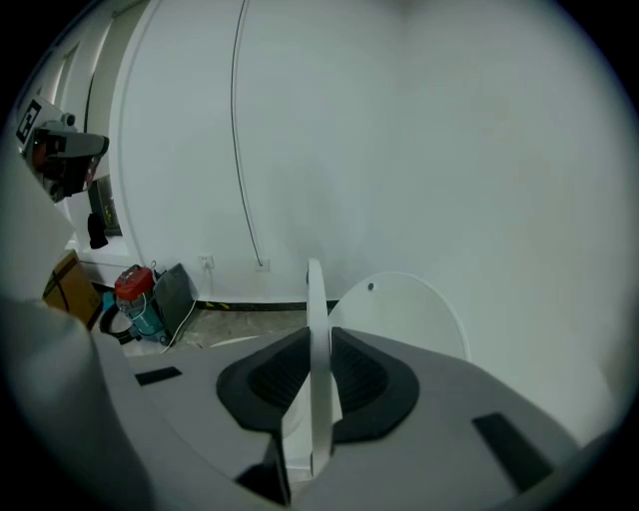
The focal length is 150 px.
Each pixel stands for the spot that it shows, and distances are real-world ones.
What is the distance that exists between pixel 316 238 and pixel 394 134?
27.45 inches

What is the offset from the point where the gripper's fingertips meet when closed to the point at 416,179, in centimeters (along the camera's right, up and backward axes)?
(38.6, 35.0, -39.9)

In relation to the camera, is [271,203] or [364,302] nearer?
[364,302]

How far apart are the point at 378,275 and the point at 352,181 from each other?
25.38 inches

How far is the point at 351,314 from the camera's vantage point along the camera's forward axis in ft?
1.001

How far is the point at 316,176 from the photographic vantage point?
0.696 meters

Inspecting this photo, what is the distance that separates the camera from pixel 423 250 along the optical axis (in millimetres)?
494

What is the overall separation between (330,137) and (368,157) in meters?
0.225

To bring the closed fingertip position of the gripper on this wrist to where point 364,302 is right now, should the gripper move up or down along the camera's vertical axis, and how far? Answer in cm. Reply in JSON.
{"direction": "down", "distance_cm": 4.4}

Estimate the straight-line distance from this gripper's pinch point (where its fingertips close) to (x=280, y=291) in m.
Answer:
0.966

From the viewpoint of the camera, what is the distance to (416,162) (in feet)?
1.617

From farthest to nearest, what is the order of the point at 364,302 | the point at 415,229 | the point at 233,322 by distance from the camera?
the point at 233,322, the point at 415,229, the point at 364,302

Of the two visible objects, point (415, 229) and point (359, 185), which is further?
point (359, 185)

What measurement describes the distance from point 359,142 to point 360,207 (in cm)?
34.9

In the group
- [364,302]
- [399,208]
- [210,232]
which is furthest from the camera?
[210,232]

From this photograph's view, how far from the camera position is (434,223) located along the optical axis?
1.459ft

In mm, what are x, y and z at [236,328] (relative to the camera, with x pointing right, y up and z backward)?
(-576, -508, -875)

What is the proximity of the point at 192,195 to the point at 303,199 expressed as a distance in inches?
22.59

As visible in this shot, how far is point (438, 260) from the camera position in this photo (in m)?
0.432

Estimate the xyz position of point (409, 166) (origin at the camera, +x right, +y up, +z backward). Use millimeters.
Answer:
(373, 371, -531)

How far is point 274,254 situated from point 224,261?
31.0 centimetres

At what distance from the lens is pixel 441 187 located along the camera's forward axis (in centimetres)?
40.5

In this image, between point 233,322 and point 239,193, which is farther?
point 233,322

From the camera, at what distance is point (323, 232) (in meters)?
0.858

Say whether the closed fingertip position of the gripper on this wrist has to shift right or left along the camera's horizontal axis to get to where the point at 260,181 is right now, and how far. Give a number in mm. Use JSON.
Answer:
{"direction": "left", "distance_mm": 285}

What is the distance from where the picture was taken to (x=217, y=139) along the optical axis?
0.500 meters

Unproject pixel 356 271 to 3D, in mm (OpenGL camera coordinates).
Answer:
(235, -122, -981)
